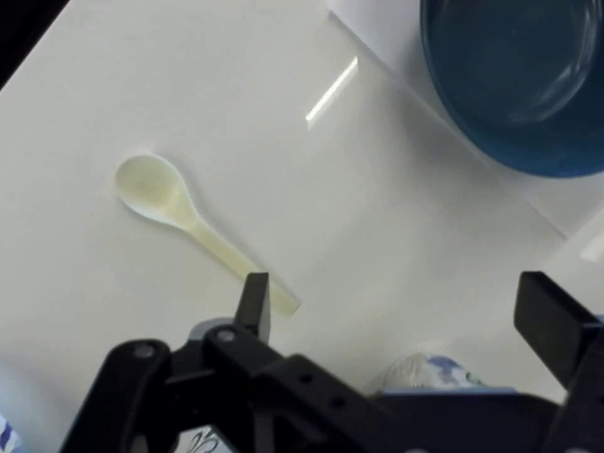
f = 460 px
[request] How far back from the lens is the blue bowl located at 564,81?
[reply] 0.316 m
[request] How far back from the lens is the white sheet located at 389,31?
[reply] 0.296 m
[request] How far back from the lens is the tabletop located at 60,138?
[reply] 0.284 m
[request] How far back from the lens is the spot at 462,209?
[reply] 0.327 m
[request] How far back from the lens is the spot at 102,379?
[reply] 0.099 m
